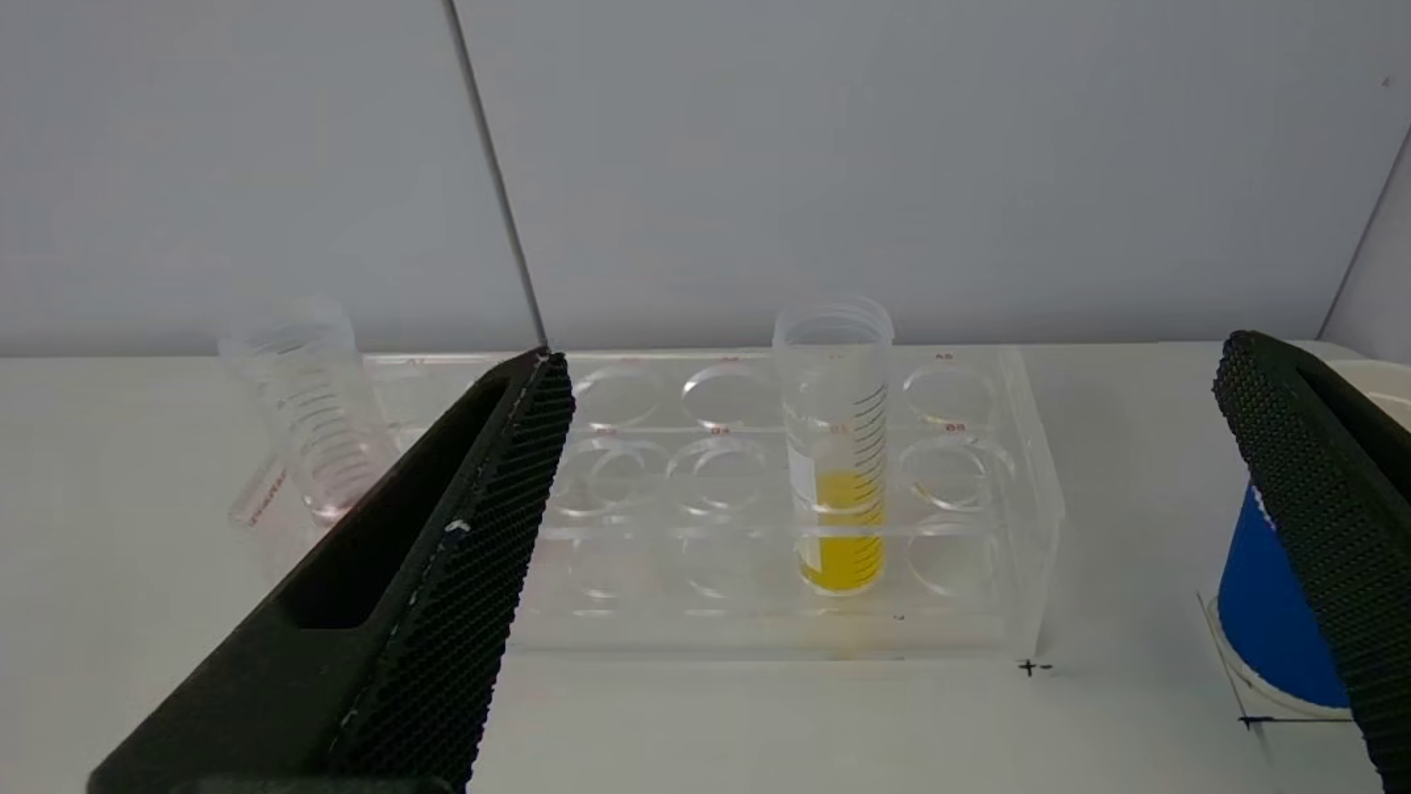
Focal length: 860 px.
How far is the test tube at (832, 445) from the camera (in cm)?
23.5
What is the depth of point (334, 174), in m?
0.370
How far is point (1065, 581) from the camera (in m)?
0.309
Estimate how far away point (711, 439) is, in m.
0.353
